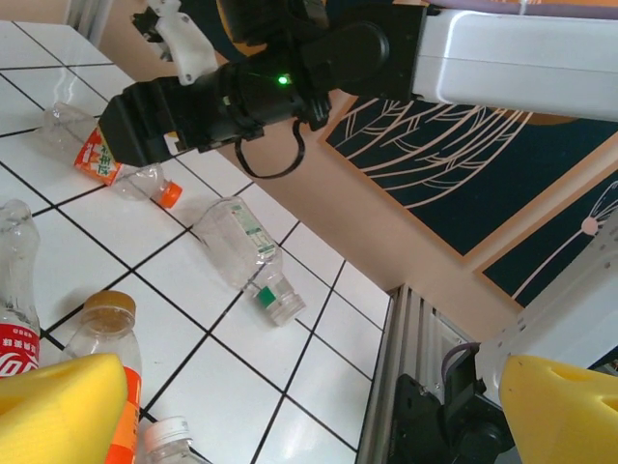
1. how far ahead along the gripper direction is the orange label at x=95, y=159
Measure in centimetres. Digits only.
32.6
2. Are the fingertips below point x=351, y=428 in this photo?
no
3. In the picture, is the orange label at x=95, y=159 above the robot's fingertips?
yes
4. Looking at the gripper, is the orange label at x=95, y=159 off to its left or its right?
left
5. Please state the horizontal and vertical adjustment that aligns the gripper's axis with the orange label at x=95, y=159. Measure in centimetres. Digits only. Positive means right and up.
(-22.9, -3.6)
